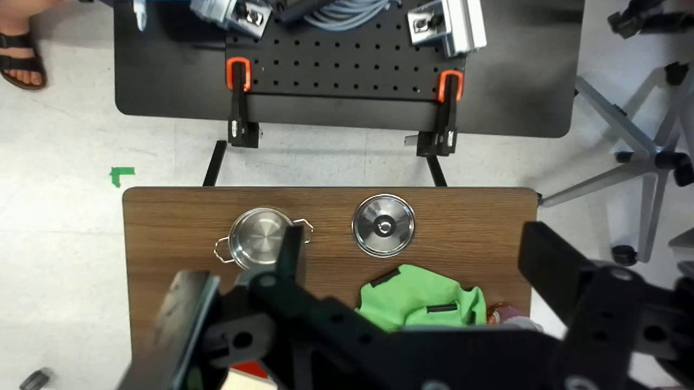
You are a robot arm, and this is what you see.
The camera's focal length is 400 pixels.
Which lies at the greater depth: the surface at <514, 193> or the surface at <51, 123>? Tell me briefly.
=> Looks like the surface at <51, 123>.
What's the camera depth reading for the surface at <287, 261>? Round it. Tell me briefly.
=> 5 inches from the camera.
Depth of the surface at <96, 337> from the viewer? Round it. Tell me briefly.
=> That's 53 inches.
